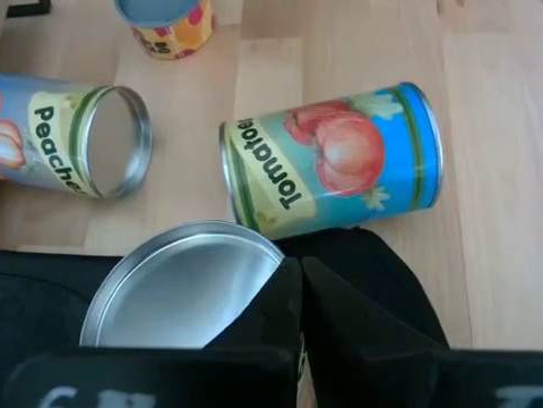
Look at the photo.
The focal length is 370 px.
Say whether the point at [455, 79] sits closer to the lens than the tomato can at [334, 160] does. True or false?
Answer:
False
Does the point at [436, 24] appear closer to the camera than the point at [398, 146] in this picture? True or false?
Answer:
False
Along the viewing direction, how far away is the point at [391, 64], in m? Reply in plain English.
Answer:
Somewhere near 0.247 metres.
